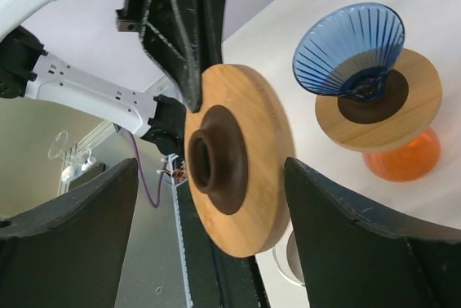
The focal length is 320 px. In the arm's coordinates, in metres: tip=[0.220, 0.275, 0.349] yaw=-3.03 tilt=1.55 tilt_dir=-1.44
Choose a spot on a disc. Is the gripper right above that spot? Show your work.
Disc: at (255, 174)
Spot straight below the gripper: (239, 183)
Error right in the image: about 0.011 m
Error up in the image: about 0.000 m
Image right, in the arm's axes = (cos(yaw), sin(yaw)) = (cos(-3.03), sin(-3.03)) = (-0.994, -0.111)
Image up, in the arm's axes = (-sin(yaw), cos(yaw)) = (0.111, -0.994)
Move = error right * image right + error up * image up = 0.011 * (-0.994, -0.111) + 0.000 * (0.111, -0.994) = (-0.011, -0.001) m
Target = tip + move = (0.220, 0.275) + (-0.011, -0.001) = (0.209, 0.274) m
Length of the move = sqrt((-0.011)^2 + (-0.001)^2) = 0.011 m
Lined up (within 0.02 m)? 0.011 < 0.02, so yes
